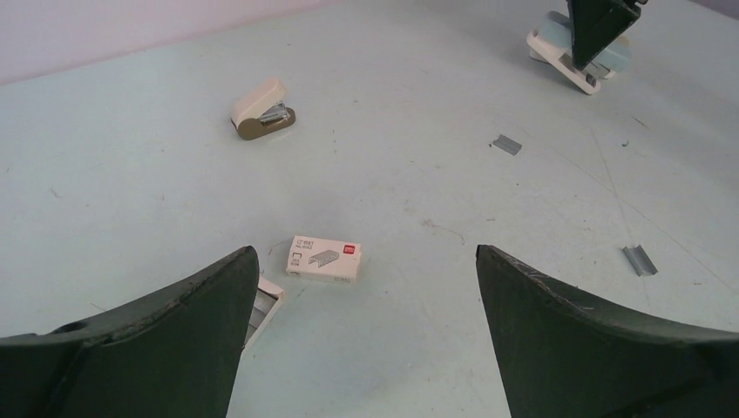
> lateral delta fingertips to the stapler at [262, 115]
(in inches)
left: 4.4
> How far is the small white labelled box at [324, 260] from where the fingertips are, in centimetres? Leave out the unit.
14.5
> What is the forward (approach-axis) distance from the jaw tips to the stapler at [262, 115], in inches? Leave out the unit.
9.6
